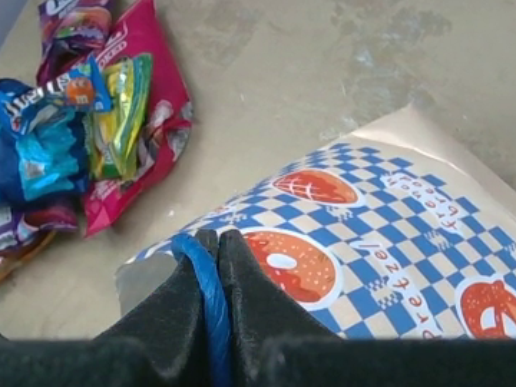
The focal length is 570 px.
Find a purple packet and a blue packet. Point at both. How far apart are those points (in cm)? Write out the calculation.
Purple packet: at (75, 20), depth ≈ 70.4 cm
Blue packet: at (39, 165), depth ≈ 59.9 cm
Difference across the image ≈ 18.5 cm
Depth difference = 70.4 − 59.9 = 10.5 cm
Total distance = √(difference across the image² + depth difference²) = √(18.5² + 10.5²) = 21.3 cm
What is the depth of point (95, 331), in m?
0.624
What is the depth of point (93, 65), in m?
0.602
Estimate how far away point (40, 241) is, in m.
0.666
